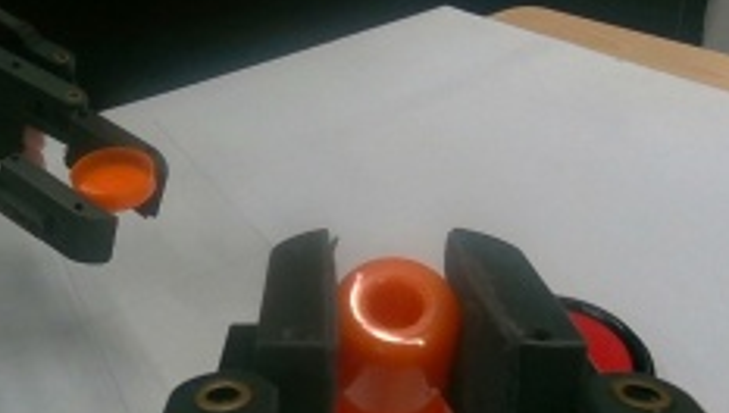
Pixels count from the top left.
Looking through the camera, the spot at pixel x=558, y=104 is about 0.437 meters away.
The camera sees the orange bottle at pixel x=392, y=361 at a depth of 0.088 meters.
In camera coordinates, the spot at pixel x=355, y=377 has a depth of 0.090 meters.
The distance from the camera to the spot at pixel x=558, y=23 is 0.614 meters.
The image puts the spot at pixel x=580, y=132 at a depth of 0.402 meters.
